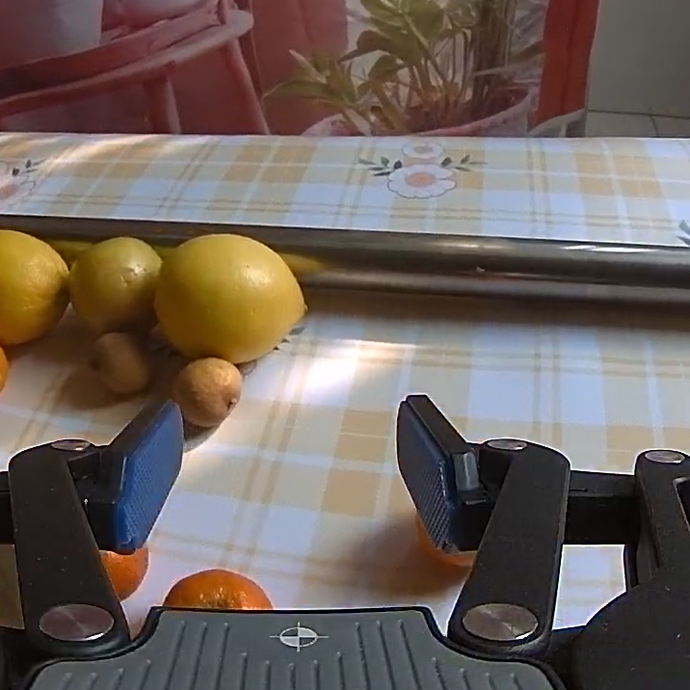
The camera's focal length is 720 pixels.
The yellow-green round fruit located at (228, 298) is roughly 6.2 cm across.
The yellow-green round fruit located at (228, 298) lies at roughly 28.5 cm from the camera.
